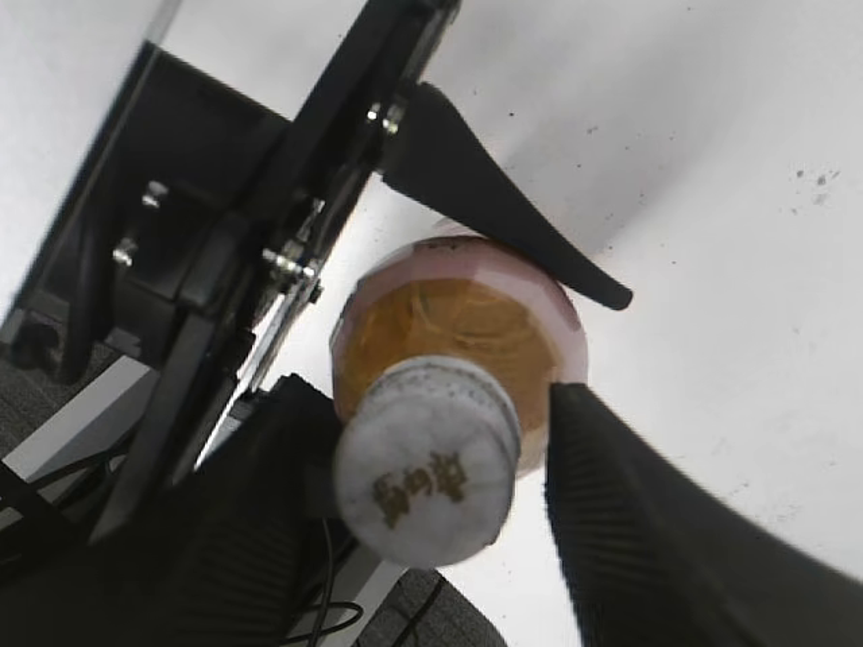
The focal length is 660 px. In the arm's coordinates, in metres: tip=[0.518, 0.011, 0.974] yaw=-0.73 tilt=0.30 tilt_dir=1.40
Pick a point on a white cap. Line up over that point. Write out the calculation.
White cap: pixel (425, 471)
Going straight down, the gripper lands at: (428, 437)
Gap right in the picture ≈ 0.003 m
Gap up in the picture ≈ 0.004 m
Picture right, in the arm's axes = (cos(yaw), sin(yaw)) = (cos(-0.73), sin(-0.73)) = (0.745, -0.667)
Picture up, in the arm's axes = (-sin(yaw), cos(yaw)) = (0.667, 0.745)
Move = gap right × picture right + gap up × picture up = 0.003 × (0.745, -0.667) + 0.004 × (0.667, 0.745) = (0.005, 0.001) m
Target = tip + move = (0.518, 0.011) + (0.005, 0.001) = (0.523, 0.012) m
Length of the move = √(0.005² + 0.001²) = 0.005 m
Lined up already (within 0.02 m)? 0.005 < 0.02, so yes
